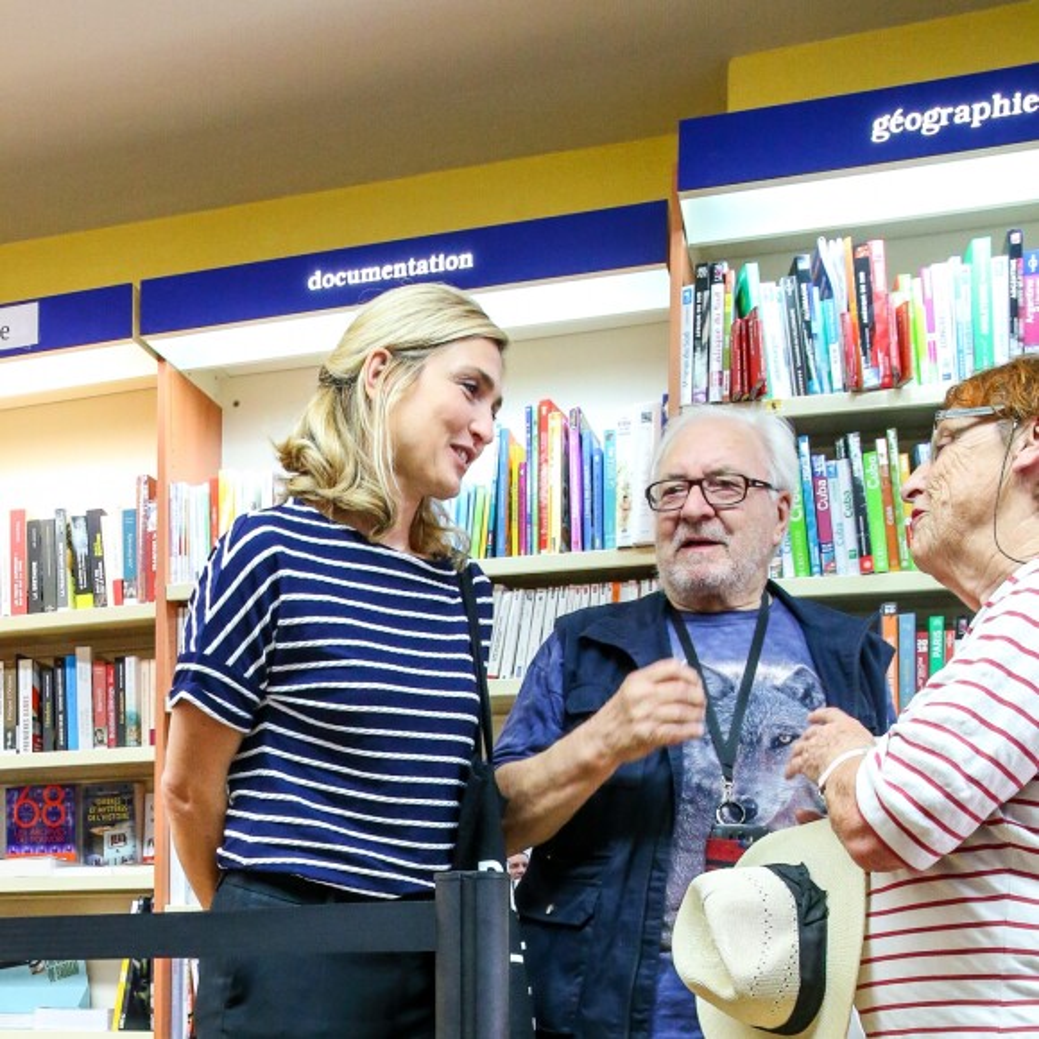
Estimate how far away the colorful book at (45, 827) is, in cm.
371.3
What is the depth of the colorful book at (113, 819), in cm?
363.9
